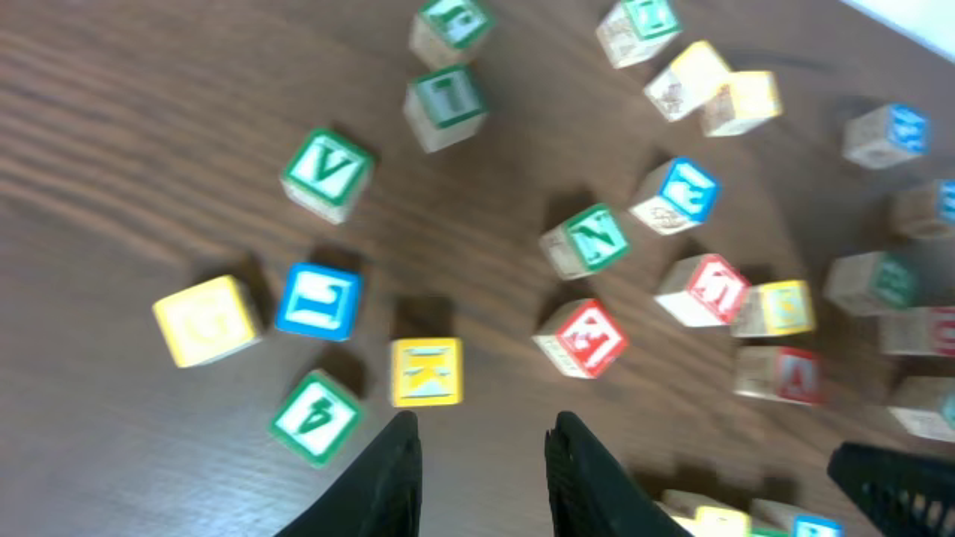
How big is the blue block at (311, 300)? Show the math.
Physical size: about 3.1 cm
Edge pixels: (284, 294), (355, 311)
Apparent size = sqrt((355 - 284)^2 + (311 - 294)^2) = 73 px
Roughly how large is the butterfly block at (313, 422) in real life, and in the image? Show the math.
Physical size: about 3.2 cm
Edge pixels: (293, 451), (341, 386)
Apparent size = sqrt((341 - 293)^2 + (451 - 386)^2) = 81 px
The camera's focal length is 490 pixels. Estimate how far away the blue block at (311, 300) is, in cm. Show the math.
Depth = focal length * physical size / apparent size = 490 * 3.1 / 73 = 20.8 cm
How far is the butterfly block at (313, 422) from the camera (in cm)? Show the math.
Depth = focal length * physical size / apparent size = 490 * 3.2 / 81 = 19.4 cm
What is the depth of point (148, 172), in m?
0.232
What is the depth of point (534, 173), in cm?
28.5
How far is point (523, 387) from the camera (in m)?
0.264
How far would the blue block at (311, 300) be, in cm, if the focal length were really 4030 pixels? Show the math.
Depth = focal length * physical size / apparent size = 4030 * 3.1 / 73 = 171.1 cm
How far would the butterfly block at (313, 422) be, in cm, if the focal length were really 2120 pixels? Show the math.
Depth = focal length * physical size / apparent size = 2120 * 3.2 / 81 = 83.8 cm
